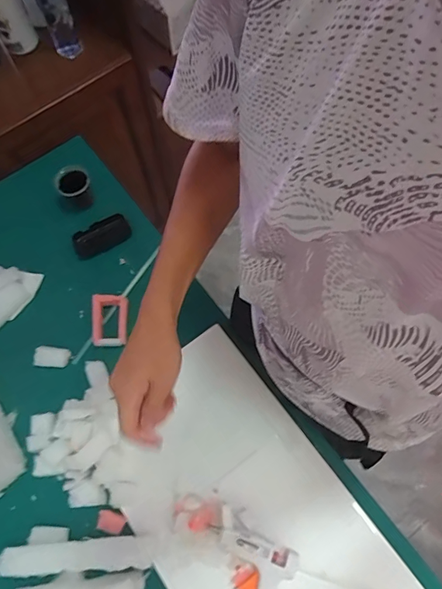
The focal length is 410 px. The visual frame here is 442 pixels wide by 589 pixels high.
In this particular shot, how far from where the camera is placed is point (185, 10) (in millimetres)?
1106

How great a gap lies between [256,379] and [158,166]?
79.2 cm

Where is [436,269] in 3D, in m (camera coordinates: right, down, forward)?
(0.118, -0.014, 0.227)

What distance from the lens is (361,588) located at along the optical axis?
599 millimetres

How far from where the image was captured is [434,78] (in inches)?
6.97

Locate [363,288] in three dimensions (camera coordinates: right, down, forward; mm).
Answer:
(101, -4, 294)

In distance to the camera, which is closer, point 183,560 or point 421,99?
point 421,99

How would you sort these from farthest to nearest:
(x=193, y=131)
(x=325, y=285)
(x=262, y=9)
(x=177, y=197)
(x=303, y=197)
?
(x=177, y=197) > (x=193, y=131) > (x=325, y=285) > (x=303, y=197) > (x=262, y=9)

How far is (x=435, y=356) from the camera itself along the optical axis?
27.3 cm

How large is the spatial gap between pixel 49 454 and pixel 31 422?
0.065m

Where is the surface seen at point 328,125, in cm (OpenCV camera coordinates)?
(5.9, -9.3, 22.6)

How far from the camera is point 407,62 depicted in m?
0.184

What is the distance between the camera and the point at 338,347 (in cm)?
37.1

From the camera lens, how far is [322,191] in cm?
25.9

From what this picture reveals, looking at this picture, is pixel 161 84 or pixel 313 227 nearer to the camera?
pixel 313 227

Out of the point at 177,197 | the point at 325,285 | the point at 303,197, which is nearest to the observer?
the point at 303,197

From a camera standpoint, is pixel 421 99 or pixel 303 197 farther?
pixel 303 197

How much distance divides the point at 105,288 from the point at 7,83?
0.584 meters

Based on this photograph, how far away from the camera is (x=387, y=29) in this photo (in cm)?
18.5

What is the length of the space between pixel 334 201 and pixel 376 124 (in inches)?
2.16

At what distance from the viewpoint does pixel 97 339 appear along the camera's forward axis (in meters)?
0.727

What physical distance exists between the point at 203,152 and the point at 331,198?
0.222 meters

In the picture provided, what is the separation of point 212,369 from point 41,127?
66.8 cm
